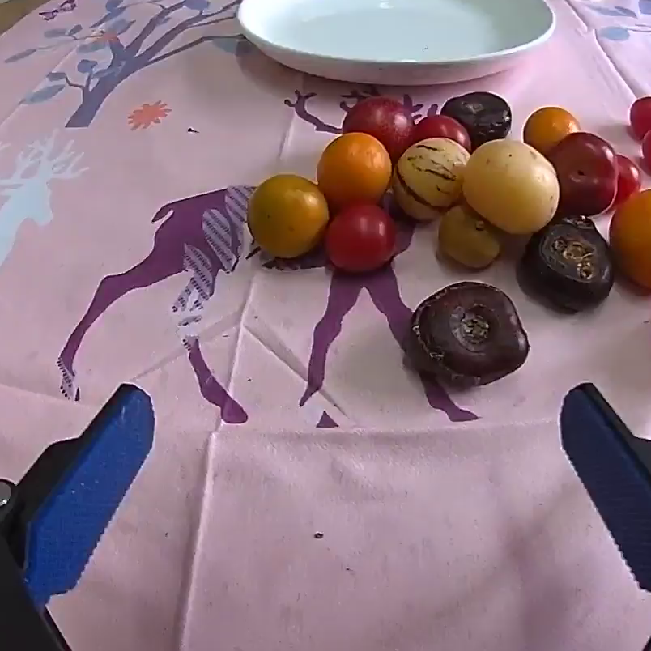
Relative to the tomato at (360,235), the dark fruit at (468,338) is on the right in the image.
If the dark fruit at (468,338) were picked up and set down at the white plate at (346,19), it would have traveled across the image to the left.
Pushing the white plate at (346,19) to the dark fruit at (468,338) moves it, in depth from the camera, closer
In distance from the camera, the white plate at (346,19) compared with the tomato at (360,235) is farther.
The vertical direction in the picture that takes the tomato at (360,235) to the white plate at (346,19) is up.
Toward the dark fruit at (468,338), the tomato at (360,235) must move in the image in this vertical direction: down.
